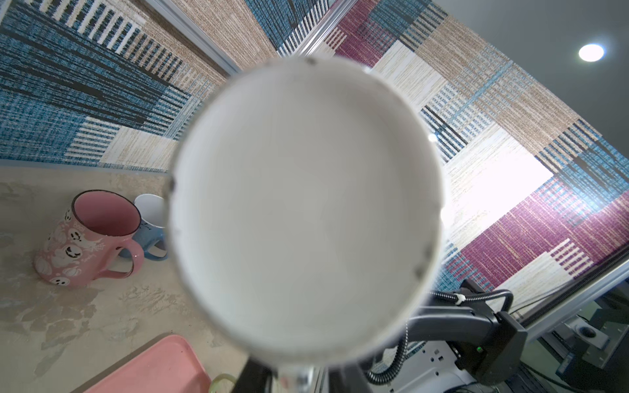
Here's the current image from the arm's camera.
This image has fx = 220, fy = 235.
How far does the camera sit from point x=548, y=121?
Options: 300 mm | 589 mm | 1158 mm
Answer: 589 mm
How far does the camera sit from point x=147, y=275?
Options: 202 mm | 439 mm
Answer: 439 mm
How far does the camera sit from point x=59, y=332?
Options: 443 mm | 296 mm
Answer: 296 mm
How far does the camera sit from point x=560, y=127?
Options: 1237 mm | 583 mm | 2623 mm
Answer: 583 mm
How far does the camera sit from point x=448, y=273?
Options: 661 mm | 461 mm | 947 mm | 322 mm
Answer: 661 mm
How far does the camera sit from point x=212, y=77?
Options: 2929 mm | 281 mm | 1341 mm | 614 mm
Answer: 614 mm
